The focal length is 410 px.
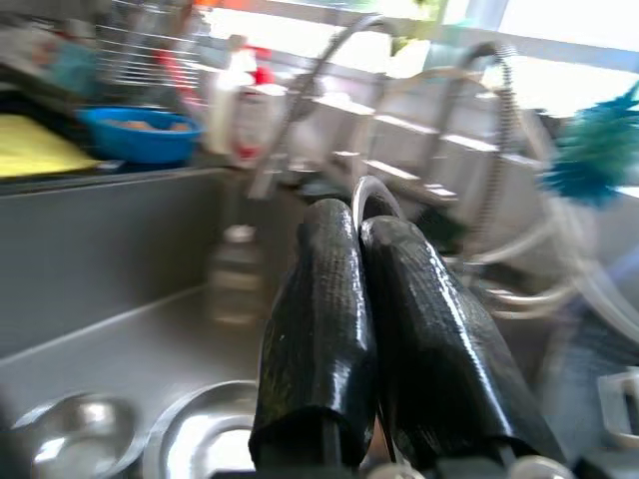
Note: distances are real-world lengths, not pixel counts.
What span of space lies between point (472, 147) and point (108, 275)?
51.8cm

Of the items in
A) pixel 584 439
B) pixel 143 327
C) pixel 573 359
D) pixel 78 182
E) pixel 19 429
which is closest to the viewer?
pixel 584 439

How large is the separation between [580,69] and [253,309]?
55.6 centimetres

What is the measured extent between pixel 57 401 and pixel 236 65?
1.808ft

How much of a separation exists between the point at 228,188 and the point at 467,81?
1.317ft

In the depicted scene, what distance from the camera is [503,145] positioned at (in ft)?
1.06

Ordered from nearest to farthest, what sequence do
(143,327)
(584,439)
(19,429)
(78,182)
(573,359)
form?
(584,439) → (573,359) → (19,429) → (78,182) → (143,327)

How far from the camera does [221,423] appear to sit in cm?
47.5

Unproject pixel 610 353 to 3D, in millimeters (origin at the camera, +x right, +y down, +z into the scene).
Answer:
(256, 109, 347)

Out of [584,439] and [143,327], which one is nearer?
[584,439]

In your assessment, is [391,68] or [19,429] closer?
[19,429]

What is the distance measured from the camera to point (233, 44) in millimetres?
676

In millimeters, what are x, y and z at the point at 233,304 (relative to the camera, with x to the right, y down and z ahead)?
(-136, 118, 631)

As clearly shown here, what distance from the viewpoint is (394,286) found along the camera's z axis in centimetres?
6.4

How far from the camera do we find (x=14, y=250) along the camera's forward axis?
1.535 ft

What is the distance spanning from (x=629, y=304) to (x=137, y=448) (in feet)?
1.67

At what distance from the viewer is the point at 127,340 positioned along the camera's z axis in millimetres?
570

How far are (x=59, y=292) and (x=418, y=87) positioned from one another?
1.750ft

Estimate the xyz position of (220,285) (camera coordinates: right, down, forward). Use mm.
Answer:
(-155, 87, 626)

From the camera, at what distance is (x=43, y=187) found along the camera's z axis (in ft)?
1.55

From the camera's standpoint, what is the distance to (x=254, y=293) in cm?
62.3

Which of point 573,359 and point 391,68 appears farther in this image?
point 391,68

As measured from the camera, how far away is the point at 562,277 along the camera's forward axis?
1.339ft
